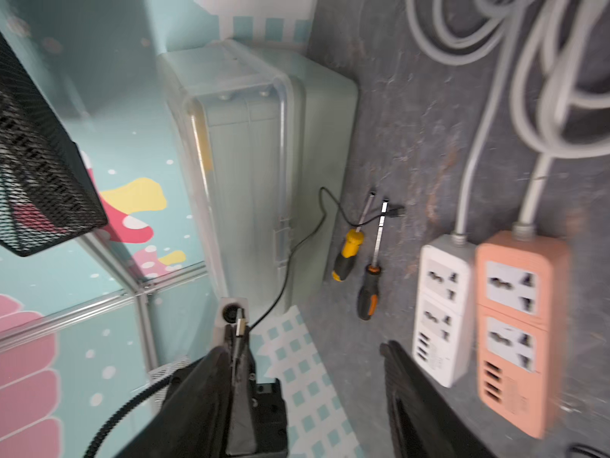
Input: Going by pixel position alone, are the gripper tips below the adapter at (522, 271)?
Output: yes
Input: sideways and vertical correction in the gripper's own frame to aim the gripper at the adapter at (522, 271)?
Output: right: 6.4 inches, down: 1.1 inches
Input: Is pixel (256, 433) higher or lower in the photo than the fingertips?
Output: lower
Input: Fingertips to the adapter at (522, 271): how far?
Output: approximately 7.5 inches
